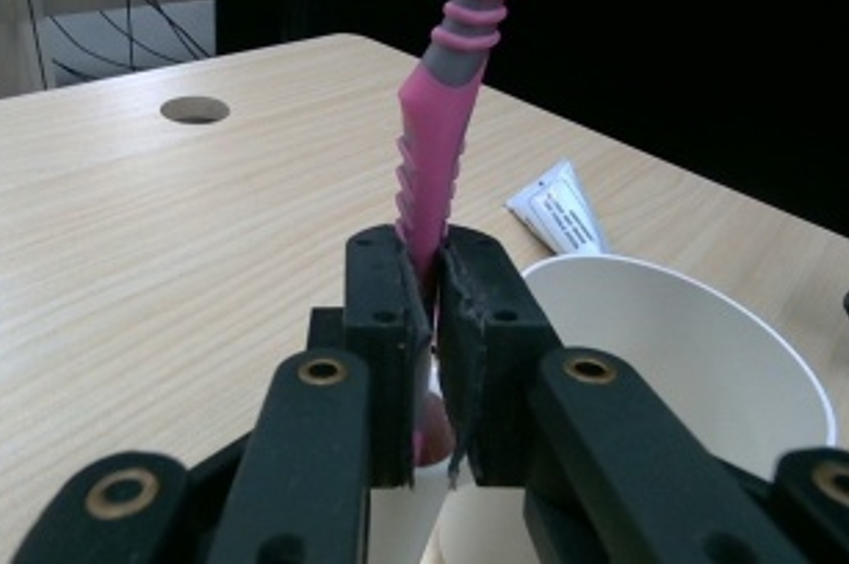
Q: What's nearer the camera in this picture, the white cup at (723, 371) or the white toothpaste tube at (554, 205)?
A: Closer: the white cup
